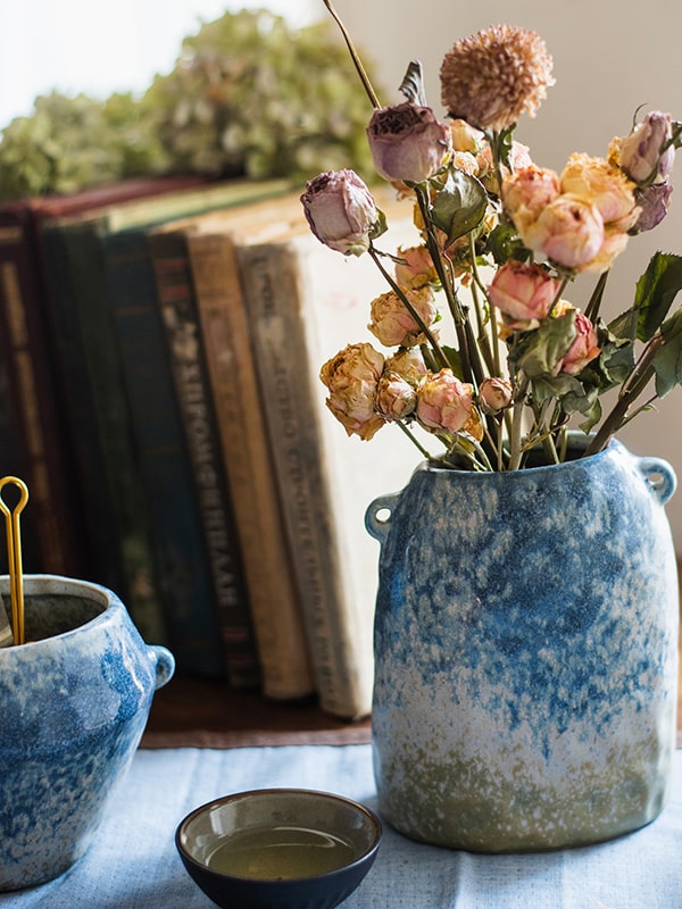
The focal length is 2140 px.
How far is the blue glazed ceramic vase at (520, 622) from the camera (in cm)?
67.5
